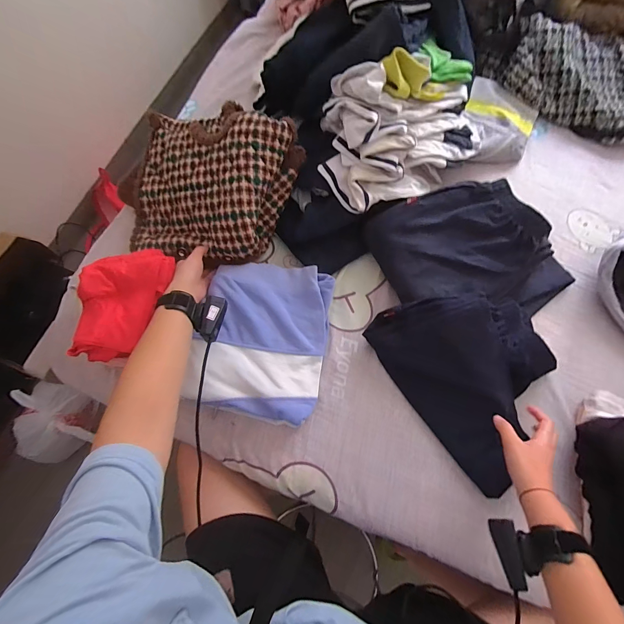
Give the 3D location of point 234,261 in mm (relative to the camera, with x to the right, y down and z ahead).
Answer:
(-149, -97, 598)

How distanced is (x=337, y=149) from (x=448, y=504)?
0.657 m

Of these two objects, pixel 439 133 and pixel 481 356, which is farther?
pixel 439 133

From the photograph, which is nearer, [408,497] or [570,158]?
[408,497]

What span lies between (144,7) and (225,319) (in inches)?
67.46

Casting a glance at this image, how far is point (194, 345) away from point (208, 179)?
0.302 m

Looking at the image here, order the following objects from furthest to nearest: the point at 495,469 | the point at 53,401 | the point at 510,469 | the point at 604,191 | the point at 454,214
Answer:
1. the point at 53,401
2. the point at 604,191
3. the point at 454,214
4. the point at 495,469
5. the point at 510,469

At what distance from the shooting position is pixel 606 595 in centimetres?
30.4

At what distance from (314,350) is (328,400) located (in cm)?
9.3

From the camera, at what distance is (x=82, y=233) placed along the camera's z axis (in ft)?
4.144

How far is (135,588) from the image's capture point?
0.231 meters

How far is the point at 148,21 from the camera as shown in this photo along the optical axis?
1428 mm

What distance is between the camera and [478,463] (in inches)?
20.54

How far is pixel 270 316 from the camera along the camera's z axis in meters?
0.571

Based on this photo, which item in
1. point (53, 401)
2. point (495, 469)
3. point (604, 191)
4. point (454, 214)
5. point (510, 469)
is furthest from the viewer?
point (53, 401)

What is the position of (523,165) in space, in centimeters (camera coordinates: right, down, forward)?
(50.3, -34.9, 73.7)

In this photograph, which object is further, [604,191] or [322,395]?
[604,191]

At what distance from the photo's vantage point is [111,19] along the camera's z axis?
1279mm

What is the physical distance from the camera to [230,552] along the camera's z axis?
1.602 feet

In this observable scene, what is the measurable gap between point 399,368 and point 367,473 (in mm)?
187

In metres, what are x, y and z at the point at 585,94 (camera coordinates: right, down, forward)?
(0.637, -0.507, 0.724)

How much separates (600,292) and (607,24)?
671 millimetres

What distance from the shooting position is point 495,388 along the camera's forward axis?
0.525 meters
